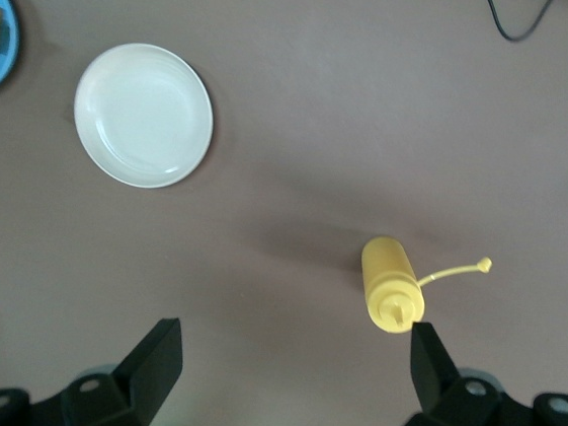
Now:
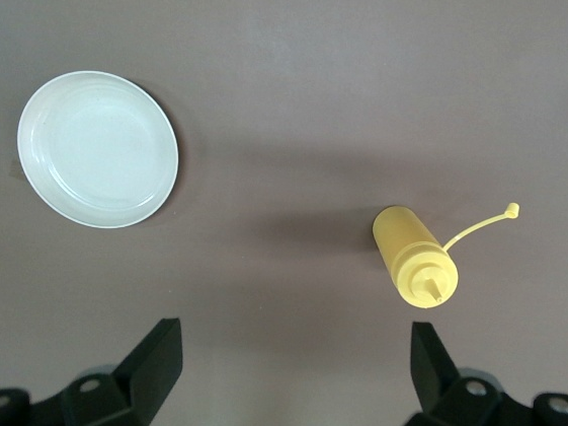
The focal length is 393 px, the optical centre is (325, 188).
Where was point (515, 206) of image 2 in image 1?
[488, 261]
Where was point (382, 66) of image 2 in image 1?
[408, 110]
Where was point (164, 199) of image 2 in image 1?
[186, 173]
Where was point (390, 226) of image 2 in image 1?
[377, 252]
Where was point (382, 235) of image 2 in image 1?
[368, 258]
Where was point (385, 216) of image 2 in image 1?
[376, 243]
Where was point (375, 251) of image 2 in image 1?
[358, 272]
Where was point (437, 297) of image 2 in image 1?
[400, 323]
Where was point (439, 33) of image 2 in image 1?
[466, 95]
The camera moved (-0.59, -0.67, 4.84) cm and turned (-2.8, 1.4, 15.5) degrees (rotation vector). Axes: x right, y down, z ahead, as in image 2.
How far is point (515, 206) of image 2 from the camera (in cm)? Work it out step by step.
Same point in image 1: (488, 261)
Lens distortion: small
With the camera's turn undone = (488, 261) rotated by (2.8, -1.4, -15.5) degrees = (487, 197)
Shift in x = 487 - 515 = -28 px
Pixels from centre = 487 - 325 = 162 px
Depth = (focal length · move right - pixels from centre · move ahead) / shift = (393 · (-0.59) - 162 · 4.84) / (-28) = (-231.87 - 784.08) / (-28) = -1015.95 / (-28) = 36.3 cm
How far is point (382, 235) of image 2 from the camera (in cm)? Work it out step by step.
Same point in image 1: (368, 258)
Lens distortion: small
With the camera's turn undone = (368, 258) rotated by (2.8, -1.4, -15.5) degrees = (373, 226)
Shift in x = 373 - 382 = -9 px, too small to triangulate
Depth by eye ≈ 48.0 cm
